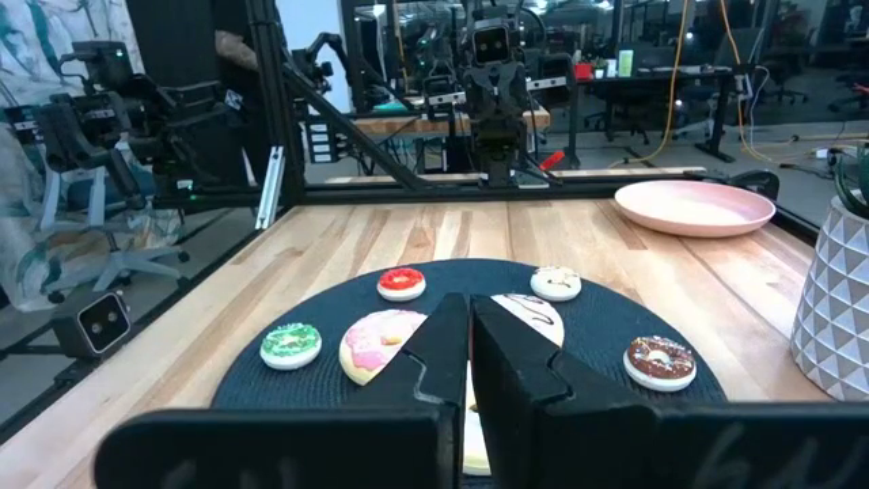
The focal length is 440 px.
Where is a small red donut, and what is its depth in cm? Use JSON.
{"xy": [399, 279], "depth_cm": 46.5}
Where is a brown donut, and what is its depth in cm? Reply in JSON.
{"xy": [661, 359], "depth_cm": 32.4}
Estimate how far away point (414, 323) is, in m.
0.369
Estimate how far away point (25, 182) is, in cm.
218.6
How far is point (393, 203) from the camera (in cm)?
76.8
